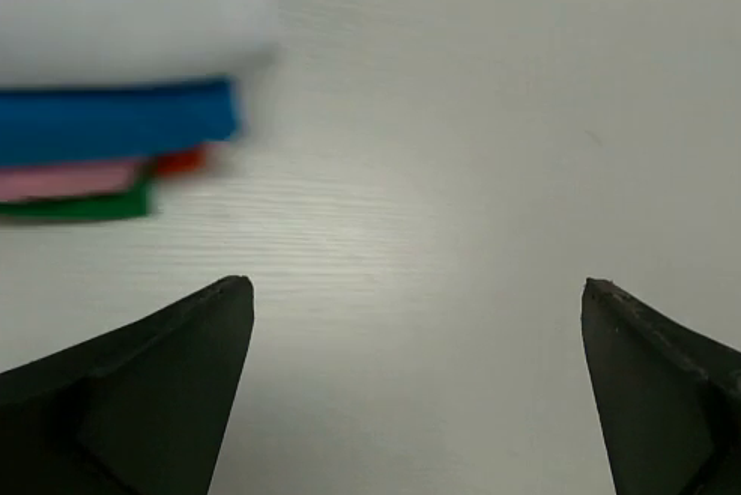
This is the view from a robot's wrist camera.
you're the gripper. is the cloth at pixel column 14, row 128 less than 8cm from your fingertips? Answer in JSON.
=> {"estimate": false}
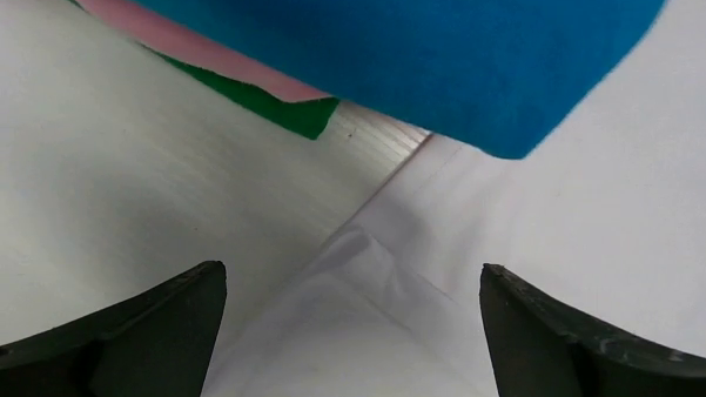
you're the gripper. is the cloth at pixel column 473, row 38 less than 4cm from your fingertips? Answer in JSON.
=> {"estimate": false}
